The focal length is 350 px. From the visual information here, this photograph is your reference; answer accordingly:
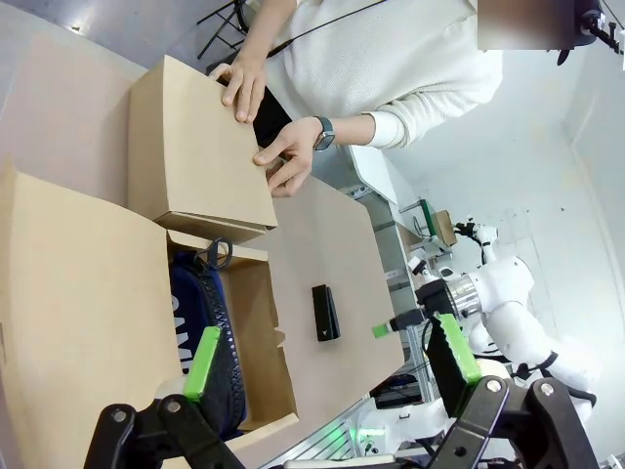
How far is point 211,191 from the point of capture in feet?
1.398

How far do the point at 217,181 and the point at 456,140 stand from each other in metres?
2.980

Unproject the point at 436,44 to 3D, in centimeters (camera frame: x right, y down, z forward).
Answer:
(24.6, -39.0, 60.5)

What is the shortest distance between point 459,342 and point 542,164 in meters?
3.641

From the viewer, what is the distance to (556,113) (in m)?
2.623

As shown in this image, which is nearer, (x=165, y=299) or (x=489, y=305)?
(x=165, y=299)

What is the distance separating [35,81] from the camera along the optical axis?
30.8cm

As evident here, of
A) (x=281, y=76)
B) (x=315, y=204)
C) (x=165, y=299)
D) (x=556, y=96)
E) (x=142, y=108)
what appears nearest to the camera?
(x=165, y=299)

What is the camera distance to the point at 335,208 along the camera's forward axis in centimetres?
102.7

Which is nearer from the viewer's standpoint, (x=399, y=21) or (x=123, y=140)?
(x=123, y=140)

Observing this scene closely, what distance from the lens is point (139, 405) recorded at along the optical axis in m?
0.234

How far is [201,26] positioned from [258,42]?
1.813 meters

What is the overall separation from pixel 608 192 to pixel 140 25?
3760mm

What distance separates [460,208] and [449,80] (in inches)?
111.57

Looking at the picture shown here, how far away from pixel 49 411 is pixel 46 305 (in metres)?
0.070

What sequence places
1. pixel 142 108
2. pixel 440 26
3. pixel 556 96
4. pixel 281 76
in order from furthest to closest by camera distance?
pixel 556 96
pixel 281 76
pixel 440 26
pixel 142 108

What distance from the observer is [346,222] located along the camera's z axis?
1067 millimetres

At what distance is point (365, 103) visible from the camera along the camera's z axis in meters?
0.714

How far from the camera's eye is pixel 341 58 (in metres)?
0.665

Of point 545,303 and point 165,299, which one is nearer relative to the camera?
point 165,299

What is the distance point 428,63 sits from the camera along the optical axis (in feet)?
2.077

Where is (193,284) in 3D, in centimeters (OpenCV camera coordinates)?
(-12.9, 4.9, 36.9)

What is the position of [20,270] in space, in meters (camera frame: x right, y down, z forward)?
(-0.185, 0.019, 0.170)
